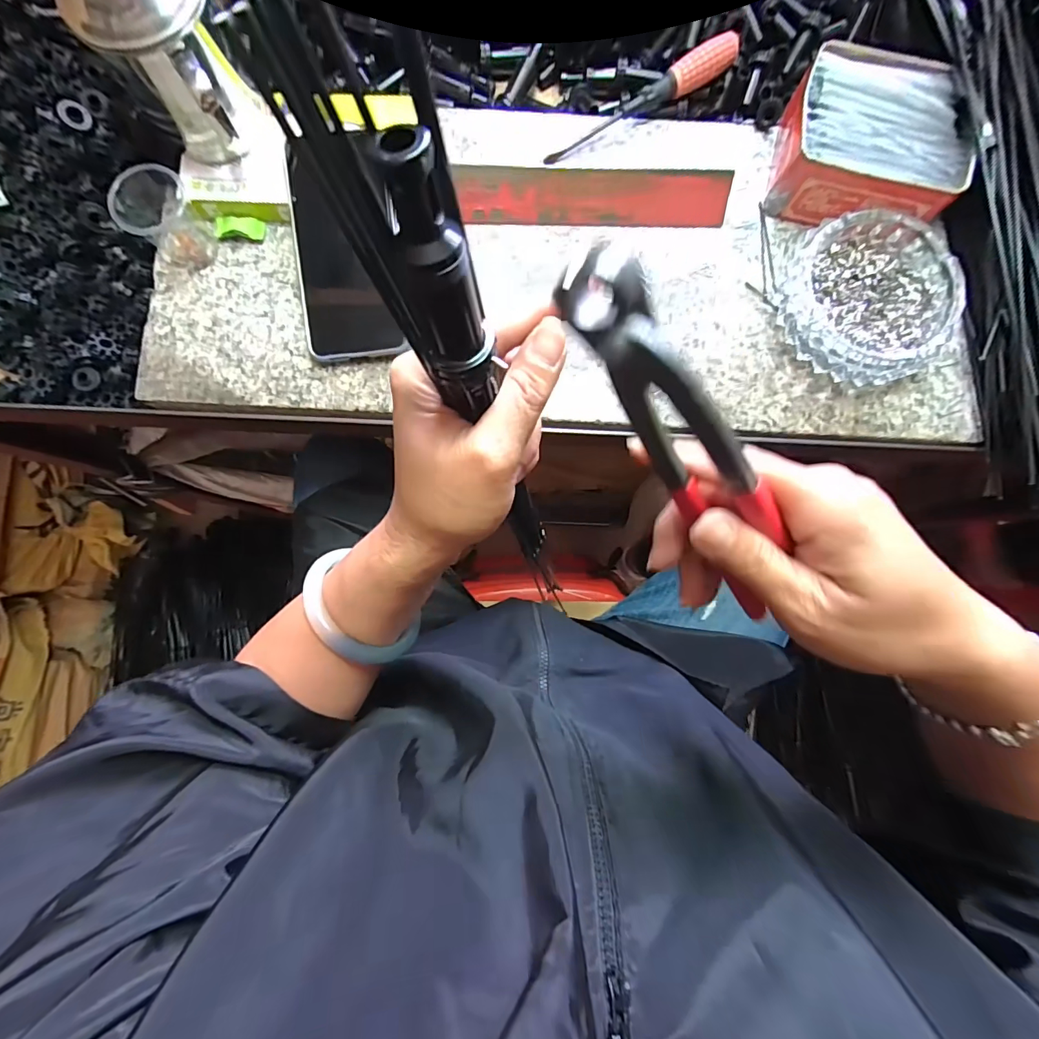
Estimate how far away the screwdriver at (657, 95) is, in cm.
34.4
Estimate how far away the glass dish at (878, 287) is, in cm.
32.7
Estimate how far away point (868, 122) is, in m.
0.307
